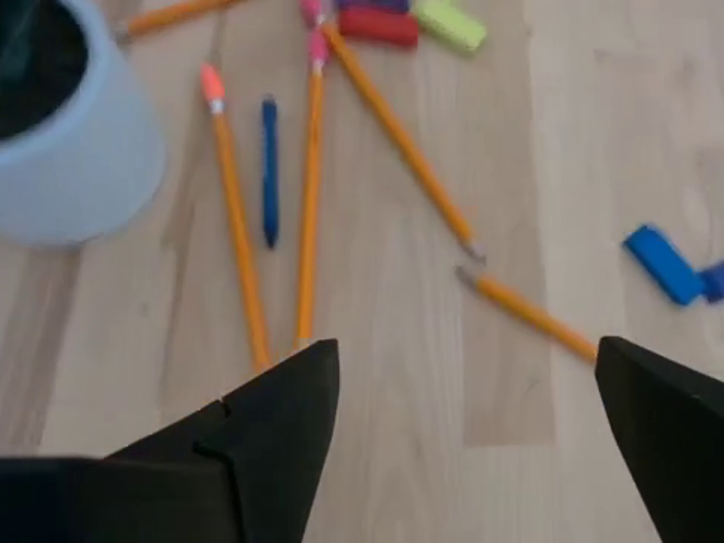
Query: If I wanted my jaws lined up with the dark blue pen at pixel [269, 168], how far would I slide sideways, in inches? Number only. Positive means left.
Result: 3.6
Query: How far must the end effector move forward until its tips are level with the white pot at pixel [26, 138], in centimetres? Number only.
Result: 8.9
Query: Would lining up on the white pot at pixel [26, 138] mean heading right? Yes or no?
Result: No
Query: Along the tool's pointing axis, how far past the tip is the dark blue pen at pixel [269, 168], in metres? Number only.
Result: 0.164
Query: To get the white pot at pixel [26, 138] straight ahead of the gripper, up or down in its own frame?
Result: up
